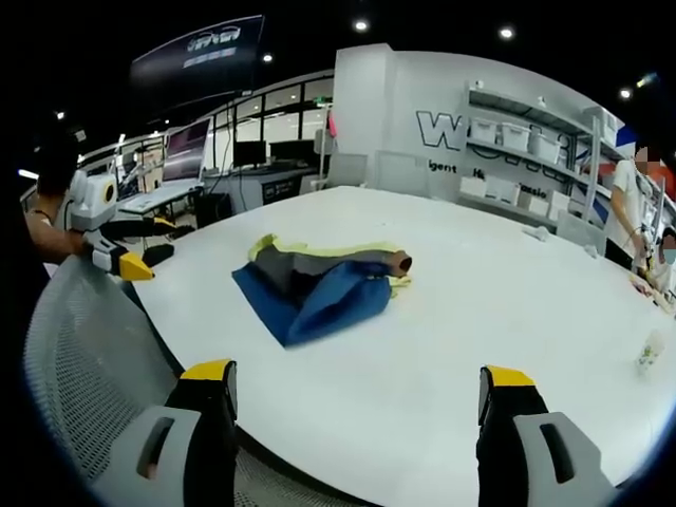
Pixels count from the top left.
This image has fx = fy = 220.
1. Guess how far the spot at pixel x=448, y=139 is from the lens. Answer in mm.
2288mm
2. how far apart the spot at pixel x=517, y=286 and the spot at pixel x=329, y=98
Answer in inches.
164.9in
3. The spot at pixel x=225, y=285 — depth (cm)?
34.0cm
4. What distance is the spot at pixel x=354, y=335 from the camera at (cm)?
26.6cm
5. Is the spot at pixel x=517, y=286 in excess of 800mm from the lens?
no
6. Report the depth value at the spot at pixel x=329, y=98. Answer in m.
3.195m
